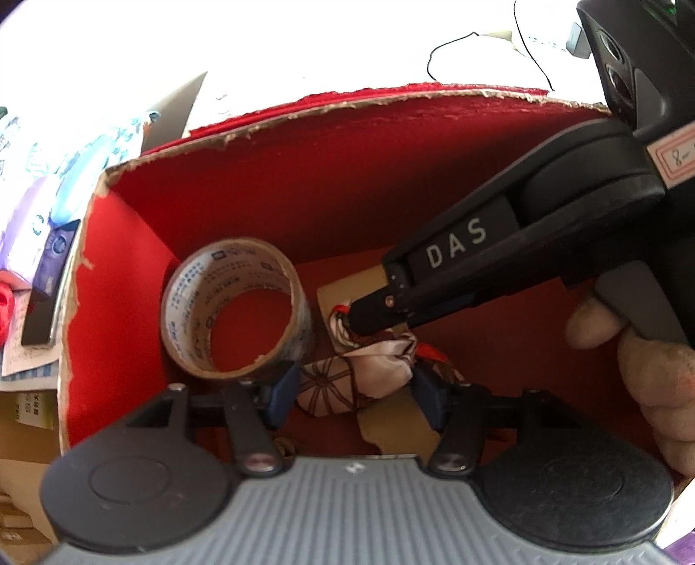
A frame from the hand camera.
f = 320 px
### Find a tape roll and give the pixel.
[237, 309]

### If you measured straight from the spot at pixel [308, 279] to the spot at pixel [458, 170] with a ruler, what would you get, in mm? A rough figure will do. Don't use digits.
one hundred twenty millimetres

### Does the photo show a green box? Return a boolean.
false

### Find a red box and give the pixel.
[269, 183]

